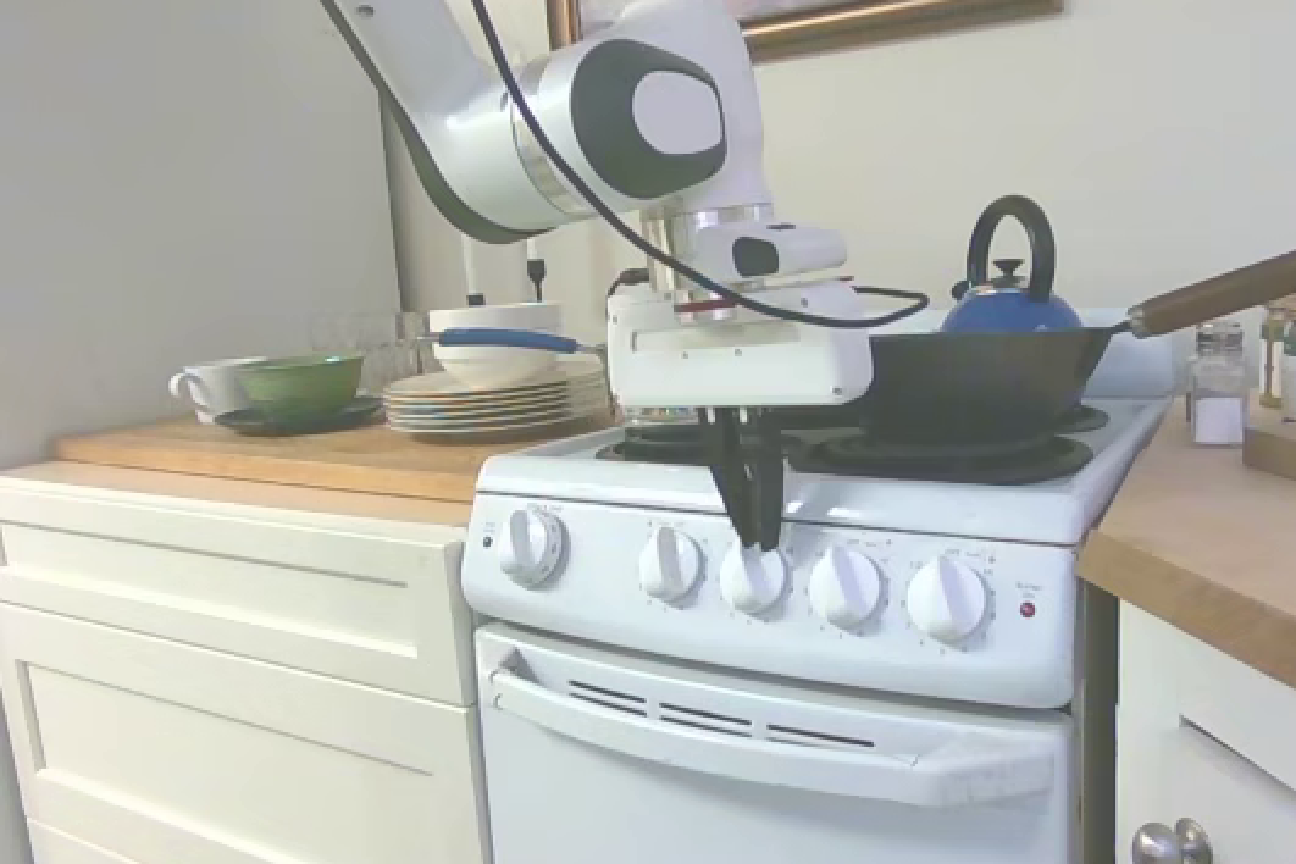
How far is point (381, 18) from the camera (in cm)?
52.0
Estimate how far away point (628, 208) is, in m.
0.54
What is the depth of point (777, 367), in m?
0.59
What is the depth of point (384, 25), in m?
0.52
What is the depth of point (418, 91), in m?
0.55
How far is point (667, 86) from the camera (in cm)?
52.0
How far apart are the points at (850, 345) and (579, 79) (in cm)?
21.2
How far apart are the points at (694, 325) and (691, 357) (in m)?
0.02
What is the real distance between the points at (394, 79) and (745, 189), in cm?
20.8
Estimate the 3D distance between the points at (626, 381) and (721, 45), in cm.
23.4
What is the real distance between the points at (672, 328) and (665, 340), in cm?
1.1
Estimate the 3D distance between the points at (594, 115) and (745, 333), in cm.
17.1
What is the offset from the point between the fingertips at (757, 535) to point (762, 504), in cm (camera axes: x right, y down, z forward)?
0.4, -2.3, -1.6
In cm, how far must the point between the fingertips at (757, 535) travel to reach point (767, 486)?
3.8
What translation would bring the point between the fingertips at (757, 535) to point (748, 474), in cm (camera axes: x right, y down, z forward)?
-0.6, -4.3, -2.0
